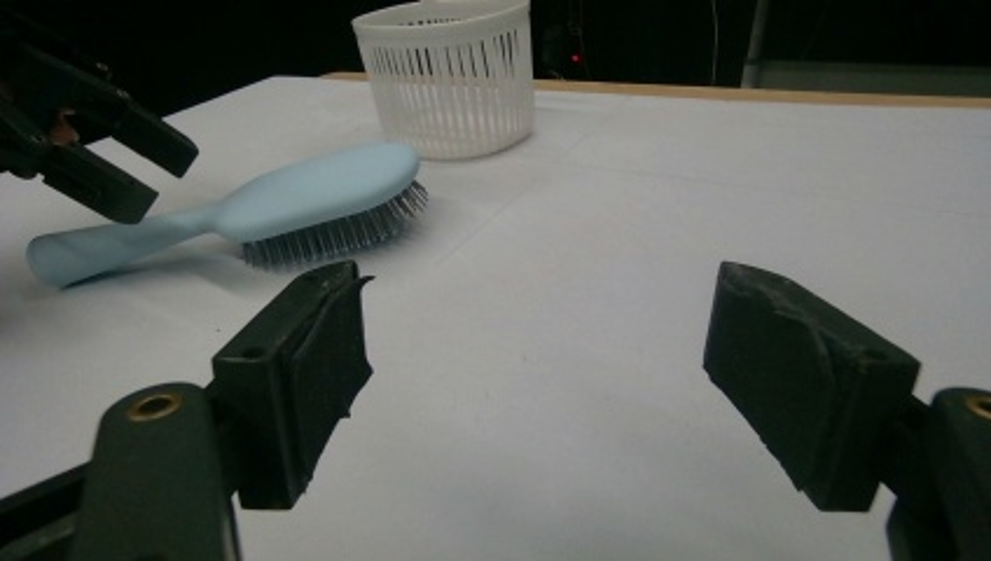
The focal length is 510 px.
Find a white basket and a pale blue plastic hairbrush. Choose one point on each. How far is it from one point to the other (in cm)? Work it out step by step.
White basket: pixel (445, 50), depth ~ 32.2 cm
Pale blue plastic hairbrush: pixel (326, 206), depth ~ 25.3 cm
Gap in the image plane ~ 12.1 cm
Depth gap = 32.2 - 25.3 = 6.9 cm
Total distance = sqrt(gap in the image plane**2 + depth gap**2) = sqrt(12.1**2 + 6.9**2) = 13.9 cm
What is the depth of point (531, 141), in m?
0.387
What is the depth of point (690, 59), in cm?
156.1
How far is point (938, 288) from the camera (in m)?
0.206
